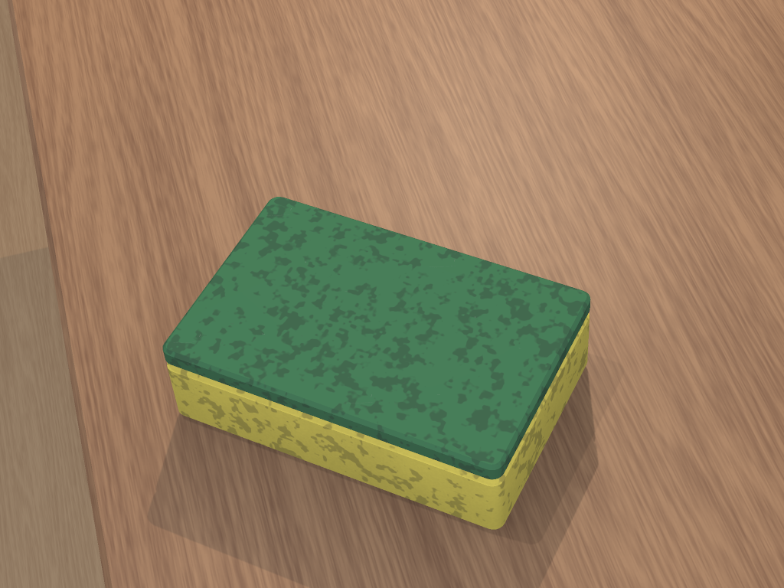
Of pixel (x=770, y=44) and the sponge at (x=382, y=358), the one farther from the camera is pixel (x=770, y=44).
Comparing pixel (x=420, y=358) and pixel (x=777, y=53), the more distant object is pixel (x=777, y=53).
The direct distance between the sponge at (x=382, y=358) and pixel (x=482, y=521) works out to 50 millimetres.
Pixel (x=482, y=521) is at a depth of 417 millimetres.
